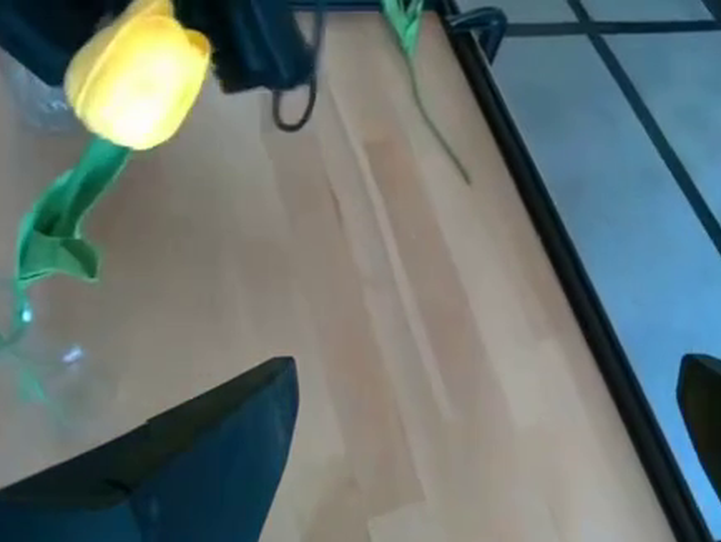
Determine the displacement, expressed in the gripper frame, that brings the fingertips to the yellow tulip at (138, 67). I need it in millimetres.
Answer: Left by 99 millimetres, then up by 63 millimetres, then forward by 81 millimetres
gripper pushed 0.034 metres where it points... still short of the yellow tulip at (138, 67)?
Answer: Yes
